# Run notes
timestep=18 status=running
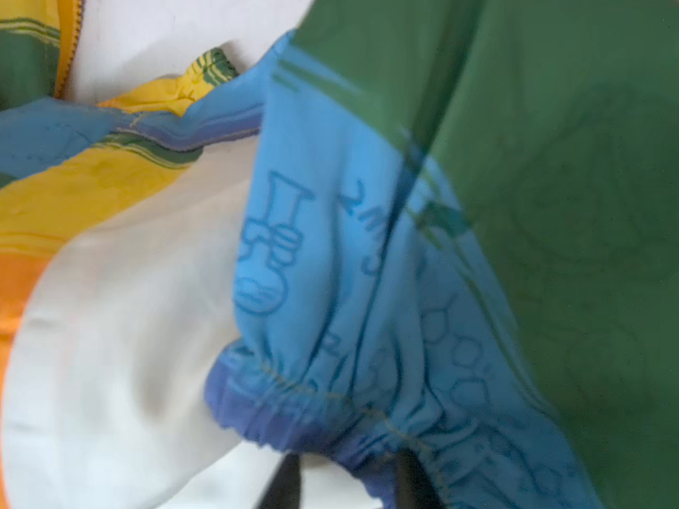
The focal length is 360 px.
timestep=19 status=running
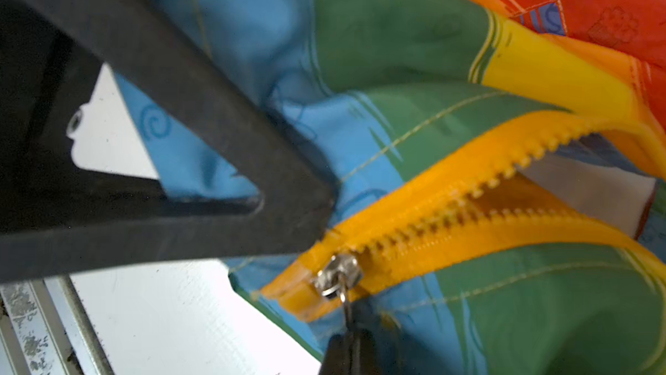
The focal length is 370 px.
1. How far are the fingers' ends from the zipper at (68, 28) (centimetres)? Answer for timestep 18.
Around 23.3 cm
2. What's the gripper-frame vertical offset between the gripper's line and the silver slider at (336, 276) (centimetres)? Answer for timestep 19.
2.3 cm up
